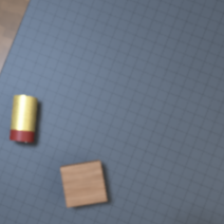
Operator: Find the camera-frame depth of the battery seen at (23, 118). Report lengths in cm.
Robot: around 41 centimeters
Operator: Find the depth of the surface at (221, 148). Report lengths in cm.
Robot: around 47 centimeters
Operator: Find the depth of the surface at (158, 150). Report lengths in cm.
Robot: around 46 centimeters
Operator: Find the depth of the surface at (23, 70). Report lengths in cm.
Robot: around 45 centimeters
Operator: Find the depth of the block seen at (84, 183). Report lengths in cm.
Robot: around 41 centimeters
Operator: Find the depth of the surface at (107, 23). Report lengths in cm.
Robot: around 47 centimeters
